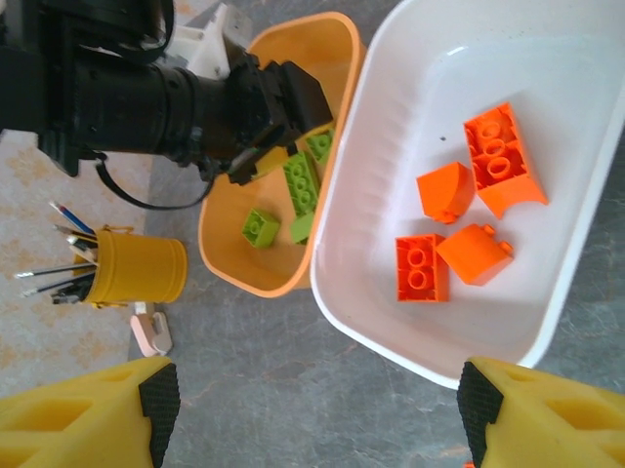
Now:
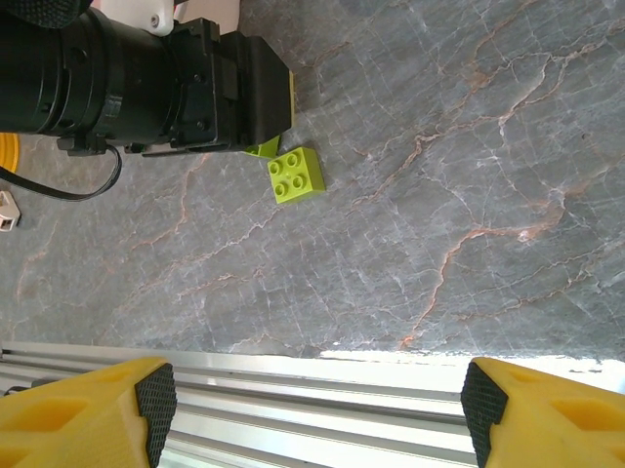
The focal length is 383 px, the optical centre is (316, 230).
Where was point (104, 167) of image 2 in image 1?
[288, 366]
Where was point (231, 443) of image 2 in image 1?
out of view
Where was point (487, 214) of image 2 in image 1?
out of view
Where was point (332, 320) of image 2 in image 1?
out of view
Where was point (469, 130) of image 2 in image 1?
out of view
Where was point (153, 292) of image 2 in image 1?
out of view
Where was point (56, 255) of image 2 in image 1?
[204, 417]
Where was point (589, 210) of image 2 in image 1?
out of view
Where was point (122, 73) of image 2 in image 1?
moved
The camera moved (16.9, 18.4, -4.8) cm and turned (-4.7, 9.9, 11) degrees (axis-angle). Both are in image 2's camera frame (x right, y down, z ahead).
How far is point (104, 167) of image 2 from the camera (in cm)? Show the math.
In image 1: (288, 366)
Lens distortion: small
With the camera's turn undone = (288, 366) rotated by (4.7, -9.9, -11) degrees = (246, 343)
Shift in y = 343 - 167 = 176 px
Pixels from centre = 343 - 230 = 113 px
Depth = (focal length * move down - pixels from centre * move ahead) / shift = (383 * 18.4 - 113 * (-4.8)) / 176 = (7047.2 - (-542.4)) / 176 = 7589.6 / 176 = 43.1 cm
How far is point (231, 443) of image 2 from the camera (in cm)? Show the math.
In image 1: out of view, so can't triangulate
Estimated depth: about 33.7 cm
